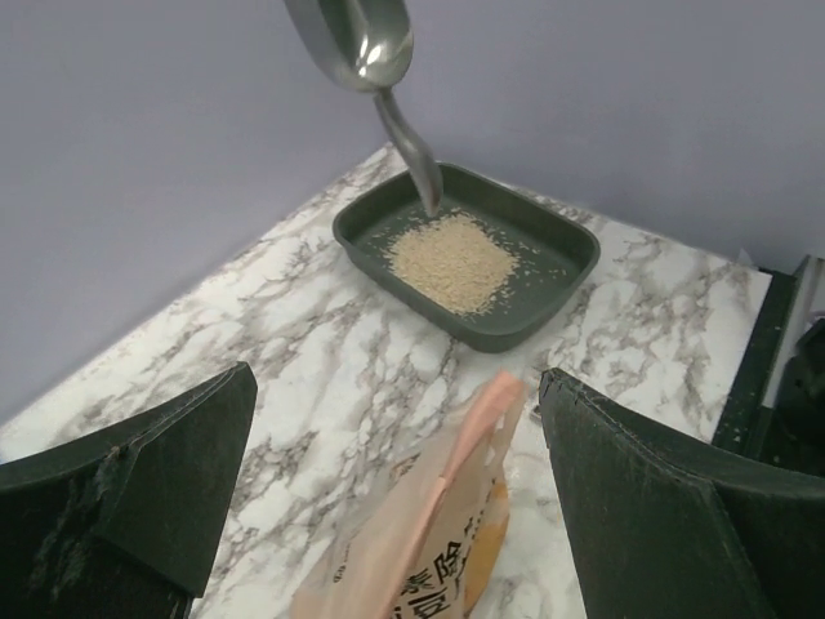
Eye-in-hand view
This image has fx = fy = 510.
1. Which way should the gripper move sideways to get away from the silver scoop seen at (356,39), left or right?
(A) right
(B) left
(A) right
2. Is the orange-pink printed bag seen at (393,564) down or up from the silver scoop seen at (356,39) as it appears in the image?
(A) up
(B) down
(B) down
